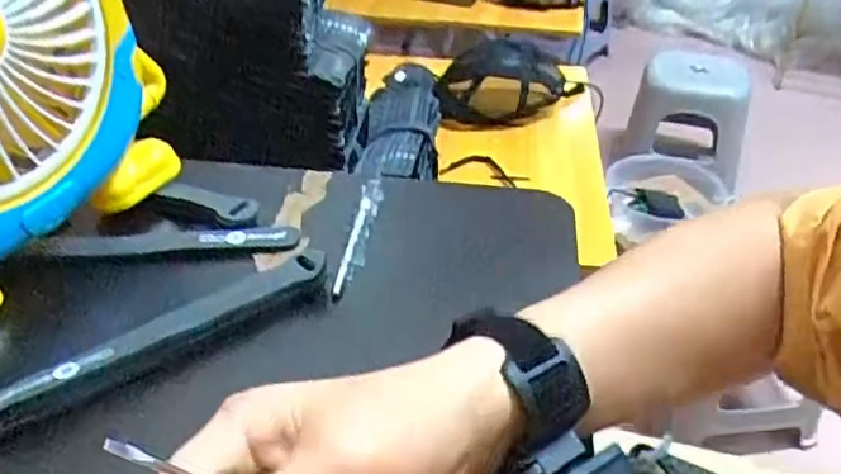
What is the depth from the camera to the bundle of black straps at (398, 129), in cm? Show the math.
Edges: (405, 63), (405, 178)
Actual size parallel to the image plane ≈ 14.6 cm
Apparent size = 178 - 63 = 115 px
Focal length ≈ 720 px
Distance = focal length · actual size / apparent size = 720 · 14.6 / 115 = 91.4 cm
